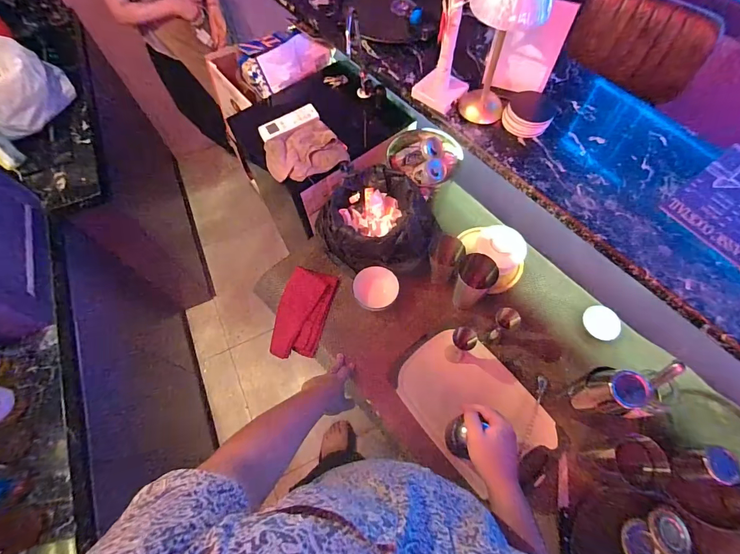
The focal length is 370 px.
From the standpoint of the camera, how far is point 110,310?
1.189 meters

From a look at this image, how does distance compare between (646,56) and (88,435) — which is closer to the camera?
(88,435)

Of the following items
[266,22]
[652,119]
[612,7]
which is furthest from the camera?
[266,22]

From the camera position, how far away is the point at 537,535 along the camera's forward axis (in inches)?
21.35

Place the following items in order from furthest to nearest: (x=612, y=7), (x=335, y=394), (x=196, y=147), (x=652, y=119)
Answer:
1. (x=196, y=147)
2. (x=612, y=7)
3. (x=652, y=119)
4. (x=335, y=394)

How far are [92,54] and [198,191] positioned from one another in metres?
0.744

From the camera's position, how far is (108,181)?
1243 millimetres

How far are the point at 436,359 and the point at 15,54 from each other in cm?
146.3

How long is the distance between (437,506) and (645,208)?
0.717 meters

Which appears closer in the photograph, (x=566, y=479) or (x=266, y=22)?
(x=566, y=479)

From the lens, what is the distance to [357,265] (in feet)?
3.155

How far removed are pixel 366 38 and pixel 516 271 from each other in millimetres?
766

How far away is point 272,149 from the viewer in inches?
36.22

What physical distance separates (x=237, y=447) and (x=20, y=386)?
2.479 ft

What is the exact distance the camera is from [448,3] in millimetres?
710

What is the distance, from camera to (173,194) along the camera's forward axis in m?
1.731

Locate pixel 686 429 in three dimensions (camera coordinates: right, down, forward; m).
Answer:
(0.761, 0.366, 0.858)

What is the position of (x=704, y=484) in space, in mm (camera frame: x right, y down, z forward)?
(707, 437, 752)

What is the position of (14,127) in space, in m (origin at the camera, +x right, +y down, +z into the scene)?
(-1.077, -0.455, 1.174)

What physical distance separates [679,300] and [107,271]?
4.986ft

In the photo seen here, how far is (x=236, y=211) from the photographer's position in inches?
85.09

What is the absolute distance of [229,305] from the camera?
1.877 m
